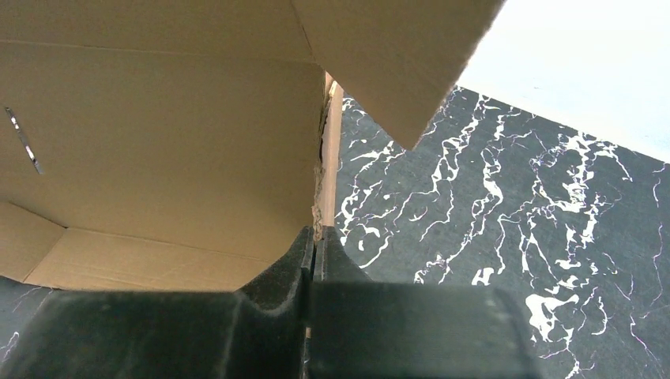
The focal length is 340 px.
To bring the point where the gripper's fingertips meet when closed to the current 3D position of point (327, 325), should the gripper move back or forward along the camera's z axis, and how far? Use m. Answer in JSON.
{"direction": "back", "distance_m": 0.116}

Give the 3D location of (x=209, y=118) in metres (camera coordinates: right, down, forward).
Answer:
(-0.070, -0.041, 0.189)

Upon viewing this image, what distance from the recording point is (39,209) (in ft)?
0.963

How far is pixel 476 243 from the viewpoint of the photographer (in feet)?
1.096

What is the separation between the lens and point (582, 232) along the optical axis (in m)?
0.347

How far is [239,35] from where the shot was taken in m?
0.151

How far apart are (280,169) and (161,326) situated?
0.181m

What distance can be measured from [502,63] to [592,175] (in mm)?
187

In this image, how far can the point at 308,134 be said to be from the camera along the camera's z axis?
0.184 metres

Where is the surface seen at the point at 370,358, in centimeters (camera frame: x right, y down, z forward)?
(0.3, 1.4, 2.9)

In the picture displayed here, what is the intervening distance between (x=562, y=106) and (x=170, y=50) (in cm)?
48.8

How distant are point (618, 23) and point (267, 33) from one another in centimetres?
43.2

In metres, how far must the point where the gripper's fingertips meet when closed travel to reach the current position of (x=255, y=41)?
0.090

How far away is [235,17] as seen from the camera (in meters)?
0.145

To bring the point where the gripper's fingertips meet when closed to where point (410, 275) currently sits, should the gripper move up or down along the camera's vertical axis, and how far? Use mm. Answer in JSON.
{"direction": "down", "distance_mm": 57}

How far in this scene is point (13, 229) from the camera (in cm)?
28.9

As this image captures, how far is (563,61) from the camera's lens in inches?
16.84

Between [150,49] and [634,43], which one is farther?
[634,43]

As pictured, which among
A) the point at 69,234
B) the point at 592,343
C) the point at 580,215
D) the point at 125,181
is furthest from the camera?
the point at 580,215

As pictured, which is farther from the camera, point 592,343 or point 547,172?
point 547,172

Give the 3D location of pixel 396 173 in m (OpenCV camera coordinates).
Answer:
(0.069, -0.022, 0.391)

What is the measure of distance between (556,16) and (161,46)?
0.447m

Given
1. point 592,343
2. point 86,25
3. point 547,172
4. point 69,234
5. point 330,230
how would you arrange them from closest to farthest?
point 330,230 < point 86,25 < point 592,343 < point 69,234 < point 547,172

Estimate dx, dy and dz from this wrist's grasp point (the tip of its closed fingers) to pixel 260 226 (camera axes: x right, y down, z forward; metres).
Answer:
(-0.049, 0.008, 0.110)

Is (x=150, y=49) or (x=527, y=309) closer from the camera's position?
(x=150, y=49)

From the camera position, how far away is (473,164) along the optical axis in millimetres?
405

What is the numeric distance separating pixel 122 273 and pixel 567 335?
14.79 inches
